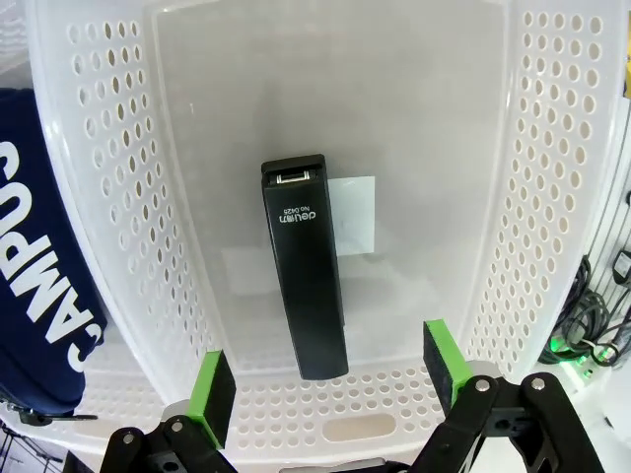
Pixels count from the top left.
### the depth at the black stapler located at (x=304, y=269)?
Roughly 6.5 inches.

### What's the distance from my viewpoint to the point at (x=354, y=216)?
Roughly 7.9 inches.

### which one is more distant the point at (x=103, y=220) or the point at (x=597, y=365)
The point at (x=597, y=365).

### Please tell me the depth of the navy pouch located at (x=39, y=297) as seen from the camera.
Roughly 6.3 inches.

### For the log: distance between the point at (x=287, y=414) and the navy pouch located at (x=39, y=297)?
Roughly 7.4 inches.

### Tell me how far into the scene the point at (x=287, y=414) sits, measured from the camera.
Roughly 9.6 inches.

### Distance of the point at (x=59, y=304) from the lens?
Roughly 6.9 inches.

